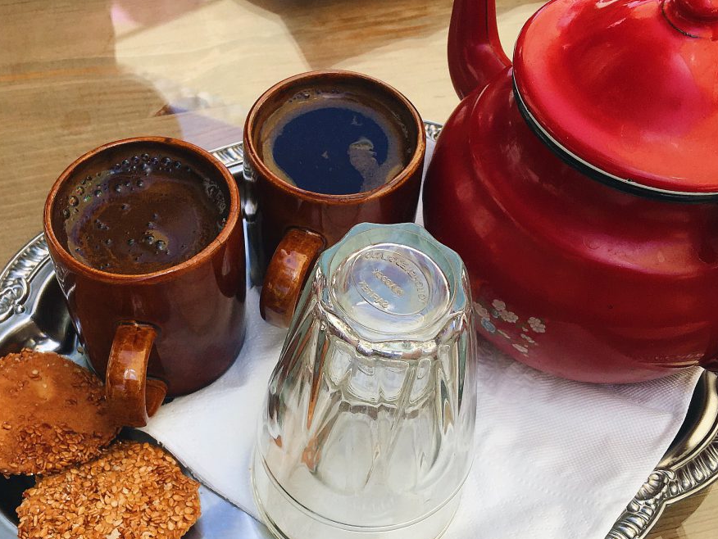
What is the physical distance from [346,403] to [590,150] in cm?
14

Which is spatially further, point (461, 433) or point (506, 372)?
point (506, 372)

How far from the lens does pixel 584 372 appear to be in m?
0.42

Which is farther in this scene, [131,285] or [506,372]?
[506,372]

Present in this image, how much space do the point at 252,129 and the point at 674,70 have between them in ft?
0.62

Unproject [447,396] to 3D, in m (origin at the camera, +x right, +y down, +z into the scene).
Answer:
(0.04, 0.05, 0.37)

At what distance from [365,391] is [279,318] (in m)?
0.06

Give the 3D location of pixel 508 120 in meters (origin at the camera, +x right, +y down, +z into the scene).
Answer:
(0.07, -0.07, 0.40)

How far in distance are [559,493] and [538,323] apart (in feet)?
0.27

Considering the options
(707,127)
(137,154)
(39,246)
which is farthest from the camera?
(39,246)

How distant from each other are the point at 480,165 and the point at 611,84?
7cm

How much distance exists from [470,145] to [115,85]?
1.02ft

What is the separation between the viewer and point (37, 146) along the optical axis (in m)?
0.58

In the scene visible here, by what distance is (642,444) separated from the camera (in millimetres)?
433

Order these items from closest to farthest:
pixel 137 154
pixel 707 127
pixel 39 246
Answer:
pixel 707 127 < pixel 137 154 < pixel 39 246

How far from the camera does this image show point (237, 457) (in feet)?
1.40

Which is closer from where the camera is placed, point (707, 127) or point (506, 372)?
point (707, 127)

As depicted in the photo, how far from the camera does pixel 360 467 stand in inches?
15.0

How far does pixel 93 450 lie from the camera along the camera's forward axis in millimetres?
408

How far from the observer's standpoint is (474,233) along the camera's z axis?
401mm

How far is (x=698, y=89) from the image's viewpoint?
1.13 feet

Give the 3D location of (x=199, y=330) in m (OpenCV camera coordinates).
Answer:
(-0.07, 0.03, 0.41)

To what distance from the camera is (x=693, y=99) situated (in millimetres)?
345
